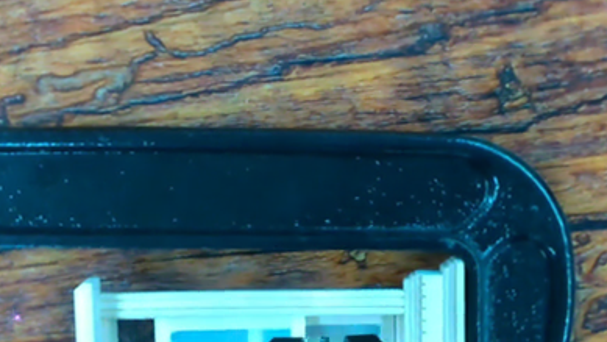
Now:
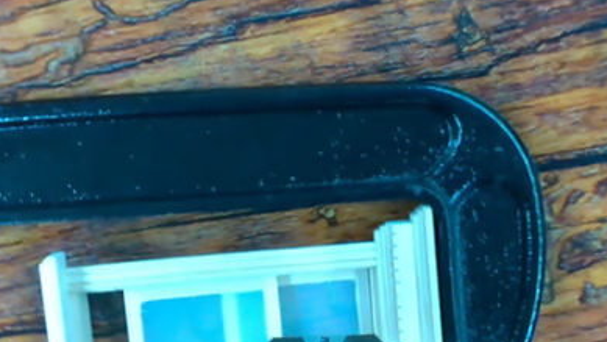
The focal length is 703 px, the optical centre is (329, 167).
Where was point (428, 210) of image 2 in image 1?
[460, 263]
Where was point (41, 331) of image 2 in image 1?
out of view
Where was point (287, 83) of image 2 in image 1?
[328, 126]
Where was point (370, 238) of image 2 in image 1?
[399, 285]
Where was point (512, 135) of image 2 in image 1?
[547, 193]
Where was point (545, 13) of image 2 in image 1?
[588, 74]
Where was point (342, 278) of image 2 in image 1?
[368, 322]
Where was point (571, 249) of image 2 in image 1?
[598, 309]
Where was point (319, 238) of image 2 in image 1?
[347, 280]
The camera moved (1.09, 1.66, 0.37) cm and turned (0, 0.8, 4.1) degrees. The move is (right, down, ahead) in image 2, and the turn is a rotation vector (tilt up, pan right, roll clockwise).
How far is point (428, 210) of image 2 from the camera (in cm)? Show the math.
In image 1: (460, 263)
Lens distortion: small
With the camera's turn undone = (460, 263) rotated by (0, -0.8, -4.1) degrees = (456, 254)
Parallax in y = 254 - 210 = 44 px
Pixels from centre = 254 - 167 = 87 px
Depth = (focal length * move down - pixels from centre * move ahead) / parallax = (703 * 1.66 - 87 * 0.37) / 44 = (1166.98 - 32.19) / 44 = 1134.79 / 44 = 25.8 cm
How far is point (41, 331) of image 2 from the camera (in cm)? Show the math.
In image 1: out of view, so can't triangulate
Depth ~ 28.2 cm
